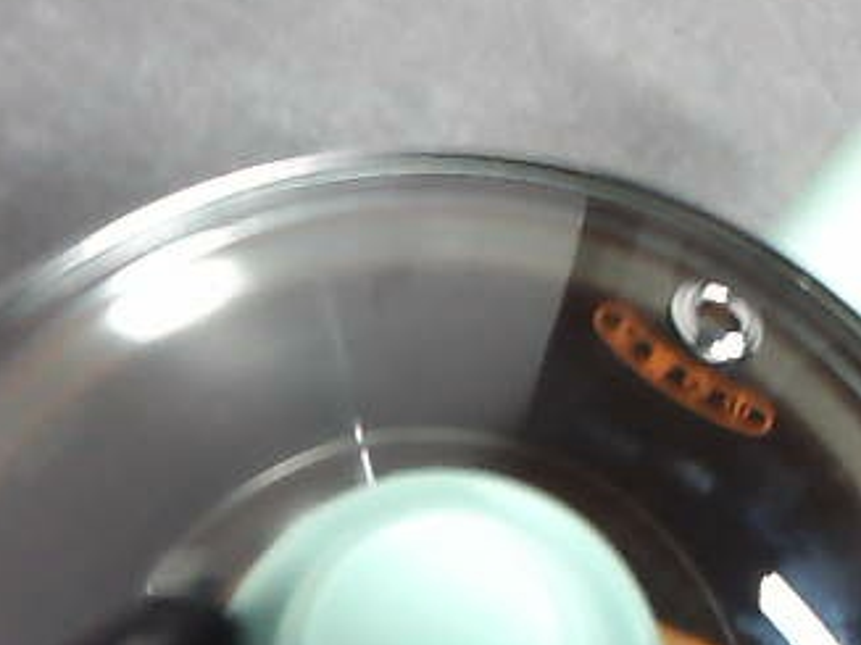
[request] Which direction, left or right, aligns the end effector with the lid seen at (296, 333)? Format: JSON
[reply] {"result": "left"}
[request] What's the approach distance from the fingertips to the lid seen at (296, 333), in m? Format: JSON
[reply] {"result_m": 0.067}
